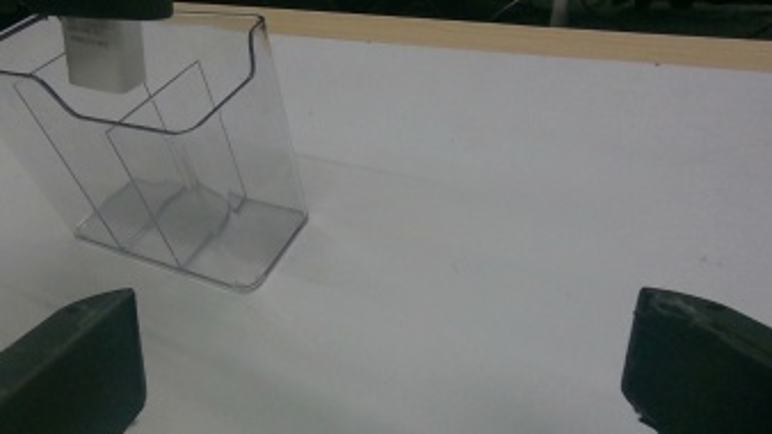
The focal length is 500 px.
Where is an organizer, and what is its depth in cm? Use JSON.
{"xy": [158, 163], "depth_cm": 18.6}
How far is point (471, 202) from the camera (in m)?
0.252
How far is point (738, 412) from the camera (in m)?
0.066
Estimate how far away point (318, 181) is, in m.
0.284
